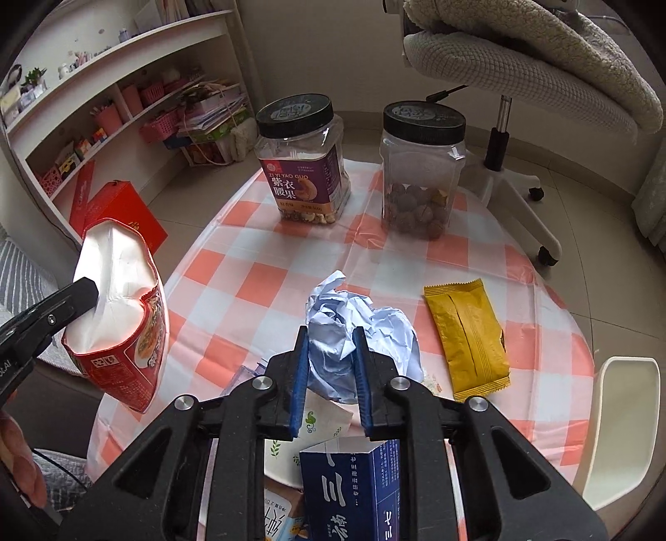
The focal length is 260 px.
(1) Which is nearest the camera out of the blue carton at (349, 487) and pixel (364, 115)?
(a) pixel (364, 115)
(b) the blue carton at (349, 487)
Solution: b
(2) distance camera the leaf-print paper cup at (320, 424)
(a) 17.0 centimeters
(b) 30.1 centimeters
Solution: a
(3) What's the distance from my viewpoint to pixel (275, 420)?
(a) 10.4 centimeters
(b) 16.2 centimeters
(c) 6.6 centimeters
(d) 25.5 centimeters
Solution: c
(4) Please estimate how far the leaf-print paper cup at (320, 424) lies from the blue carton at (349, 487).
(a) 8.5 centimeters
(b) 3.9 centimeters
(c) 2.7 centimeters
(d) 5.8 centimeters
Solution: d
